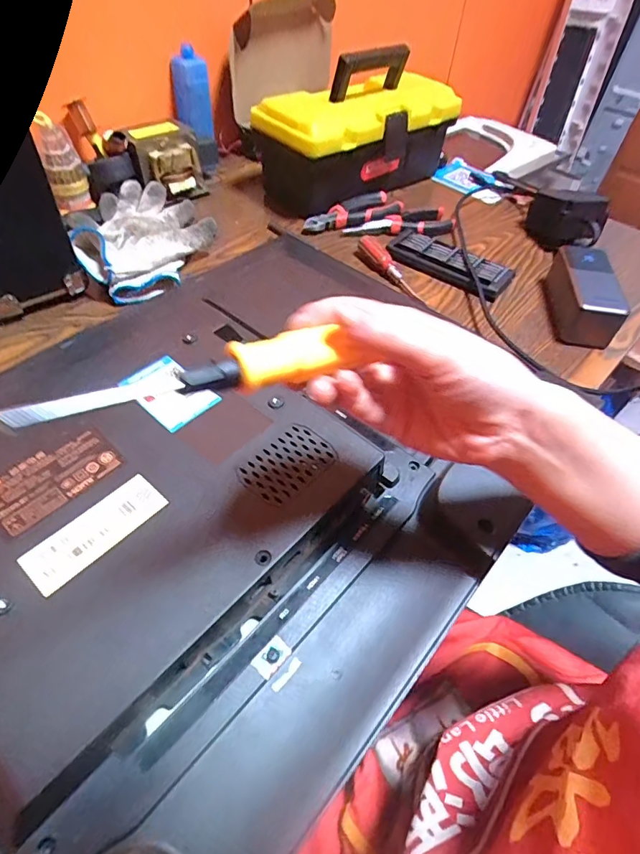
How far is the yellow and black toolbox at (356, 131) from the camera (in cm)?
68.8
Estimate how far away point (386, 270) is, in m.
0.58
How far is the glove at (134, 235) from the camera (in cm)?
57.3
